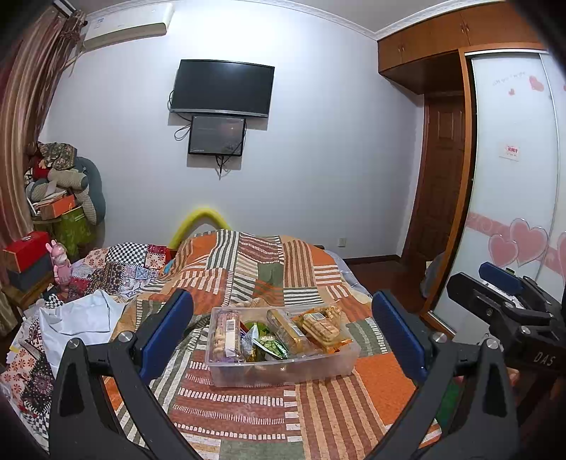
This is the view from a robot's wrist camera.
> Camera-to-pixel (389, 392) range?
approx. 0.27 metres
> For this image, determine the depth of pixel (328, 49).
approx. 1.42 metres
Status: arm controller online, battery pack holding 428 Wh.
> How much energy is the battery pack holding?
The battery pack is holding 428 Wh.
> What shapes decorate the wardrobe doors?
The wardrobe doors are decorated with pink hearts.
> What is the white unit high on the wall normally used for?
It is an air conditioner, normally used to cool a room.
> Depth check: is the point @ (226, 334) in front of the TV @ (222, 88) from the camera's point of view? Yes or no?
yes
> Tell me the distance from the viewpoint to the bed @ (269, 276).
approx. 0.77 metres
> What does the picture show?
A robot gripper faces a clear plastic bin of packaged goods on a bed in a bedroom with screens on the wall and a white wardrobe.
